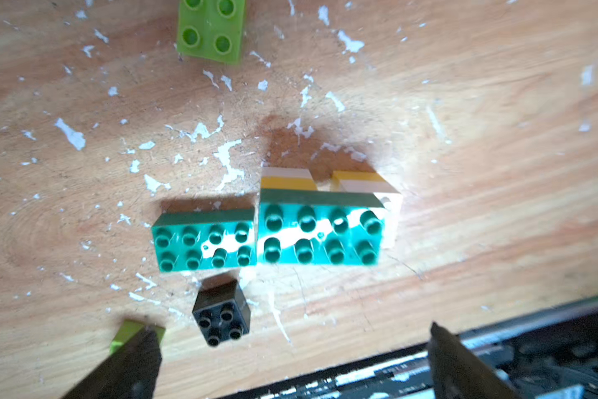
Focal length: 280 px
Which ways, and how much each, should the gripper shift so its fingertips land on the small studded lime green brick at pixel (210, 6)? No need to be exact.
left 2in, up 4in, forward 4in
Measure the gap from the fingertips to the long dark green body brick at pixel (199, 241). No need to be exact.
4in
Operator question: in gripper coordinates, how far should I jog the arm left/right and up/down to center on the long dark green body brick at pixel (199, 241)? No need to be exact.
left 2in, down 1in
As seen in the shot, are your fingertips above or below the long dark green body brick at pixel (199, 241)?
below
